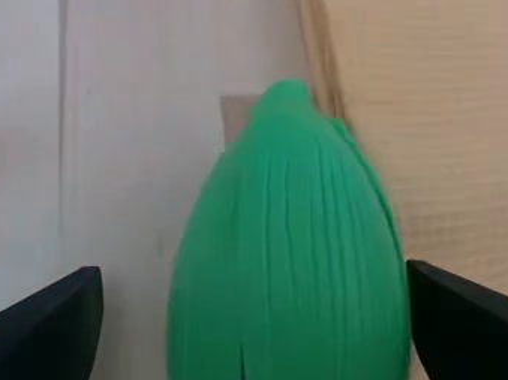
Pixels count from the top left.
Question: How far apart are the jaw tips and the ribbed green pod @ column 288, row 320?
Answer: 0.027 m

